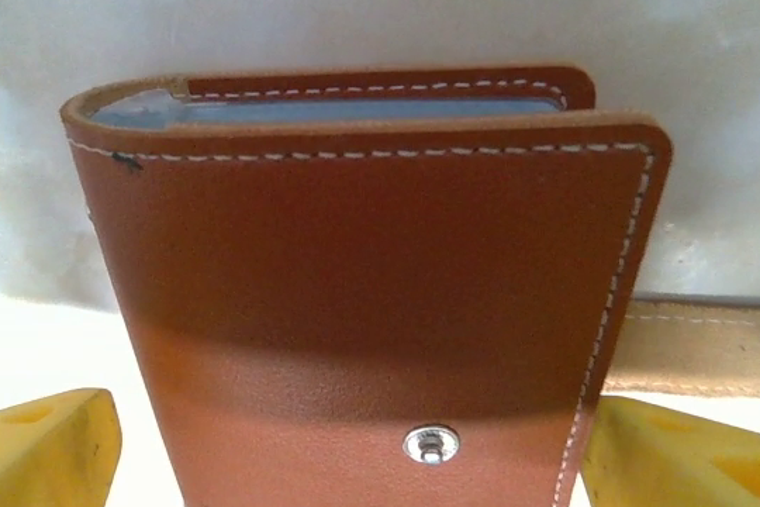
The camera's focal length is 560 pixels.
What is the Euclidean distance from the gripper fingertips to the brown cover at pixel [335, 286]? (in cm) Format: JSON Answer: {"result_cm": 3.4}
